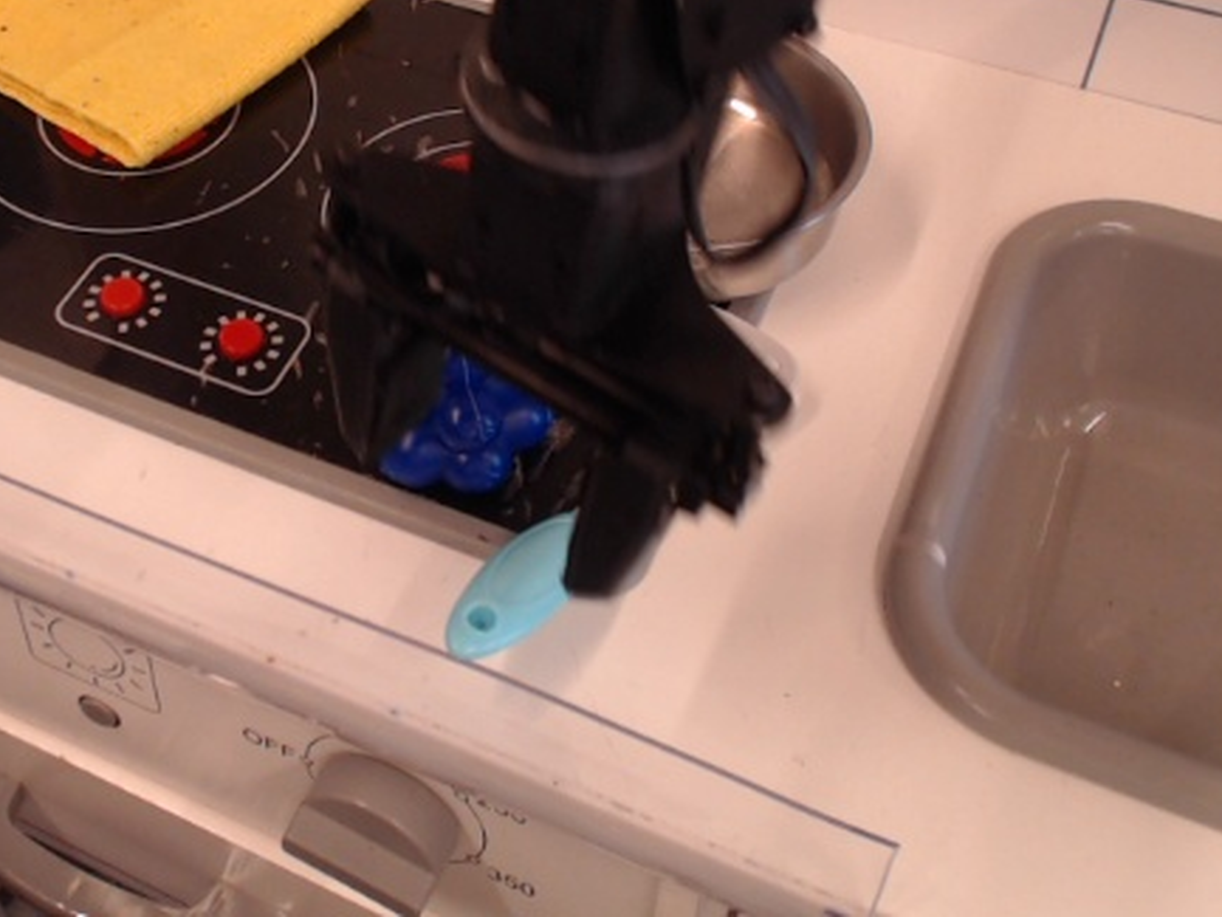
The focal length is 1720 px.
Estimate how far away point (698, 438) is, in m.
0.315
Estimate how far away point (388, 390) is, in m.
0.357
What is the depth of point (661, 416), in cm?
31.5
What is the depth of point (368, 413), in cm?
35.7
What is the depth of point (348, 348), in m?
0.348
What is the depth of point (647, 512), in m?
0.318
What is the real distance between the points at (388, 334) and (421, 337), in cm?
1.9
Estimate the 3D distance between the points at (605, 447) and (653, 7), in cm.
9.0
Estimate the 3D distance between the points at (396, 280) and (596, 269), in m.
0.054
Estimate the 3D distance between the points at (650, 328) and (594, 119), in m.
0.053
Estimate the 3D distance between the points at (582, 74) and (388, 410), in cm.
11.4
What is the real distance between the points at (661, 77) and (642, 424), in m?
0.071
